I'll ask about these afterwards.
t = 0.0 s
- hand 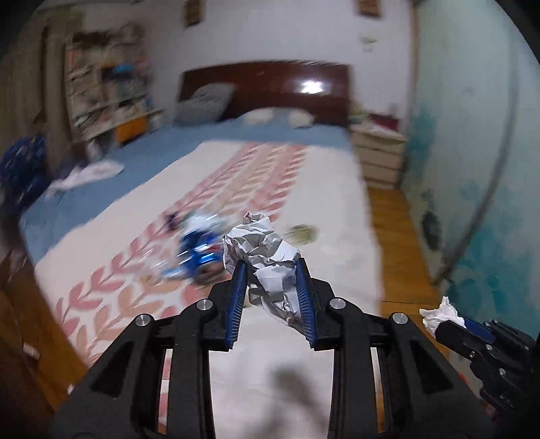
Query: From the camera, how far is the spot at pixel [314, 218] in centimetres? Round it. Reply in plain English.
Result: The spot at pixel [314, 218] appears at a camera distance of 52 centimetres.
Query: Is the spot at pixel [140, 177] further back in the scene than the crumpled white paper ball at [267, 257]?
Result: yes
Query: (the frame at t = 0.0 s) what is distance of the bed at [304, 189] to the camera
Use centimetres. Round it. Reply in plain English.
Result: The z-distance from the camera to the bed at [304, 189] is 65 centimetres.
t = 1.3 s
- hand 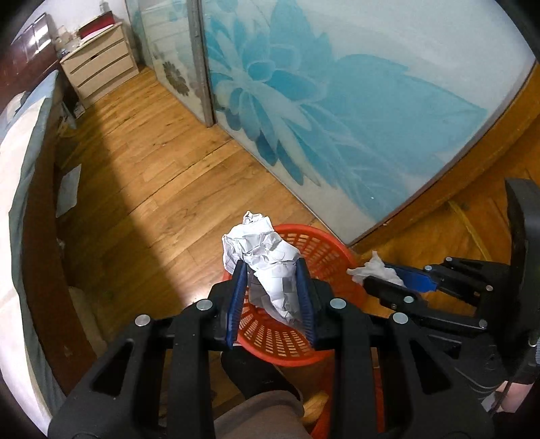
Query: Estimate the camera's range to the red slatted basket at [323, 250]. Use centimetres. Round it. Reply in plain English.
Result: The range from the camera to the red slatted basket at [323, 250] is 46 centimetres.
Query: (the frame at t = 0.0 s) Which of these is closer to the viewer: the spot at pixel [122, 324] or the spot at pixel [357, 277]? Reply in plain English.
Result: Between the spot at pixel [122, 324] and the spot at pixel [357, 277], the lens is nearest to the spot at pixel [122, 324].
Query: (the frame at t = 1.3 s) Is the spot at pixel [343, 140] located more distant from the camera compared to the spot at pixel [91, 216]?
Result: no
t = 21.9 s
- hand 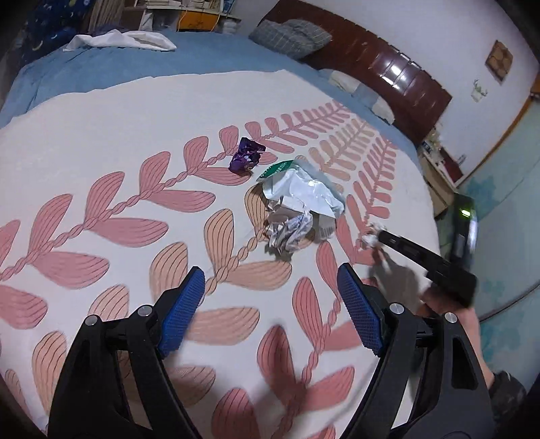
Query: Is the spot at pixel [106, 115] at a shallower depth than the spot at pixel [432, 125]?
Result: yes
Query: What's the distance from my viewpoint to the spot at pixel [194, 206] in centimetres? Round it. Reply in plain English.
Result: The spot at pixel [194, 206] lies at roughly 20 centimetres from the camera.
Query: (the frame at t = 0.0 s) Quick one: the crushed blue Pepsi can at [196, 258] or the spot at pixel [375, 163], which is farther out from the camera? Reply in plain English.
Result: Of the two, the spot at pixel [375, 163] and the crushed blue Pepsi can at [196, 258], the farther is the spot at pixel [375, 163].
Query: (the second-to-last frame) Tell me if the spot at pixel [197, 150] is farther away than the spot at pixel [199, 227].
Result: yes
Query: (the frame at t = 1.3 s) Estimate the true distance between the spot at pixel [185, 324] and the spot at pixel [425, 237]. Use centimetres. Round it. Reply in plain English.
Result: The spot at pixel [185, 324] and the spot at pixel [425, 237] sit about 101 centimetres from each other.
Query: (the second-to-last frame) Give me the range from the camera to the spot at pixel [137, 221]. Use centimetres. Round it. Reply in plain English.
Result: The camera is separated from the spot at pixel [137, 221] by 67 centimetres.
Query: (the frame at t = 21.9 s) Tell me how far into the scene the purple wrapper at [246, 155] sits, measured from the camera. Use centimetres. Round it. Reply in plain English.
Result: The estimated depth of the purple wrapper at [246, 155] from the camera is 25 centimetres.
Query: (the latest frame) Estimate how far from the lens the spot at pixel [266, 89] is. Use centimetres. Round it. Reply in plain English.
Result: The spot at pixel [266, 89] has a depth from the camera of 51 centimetres.
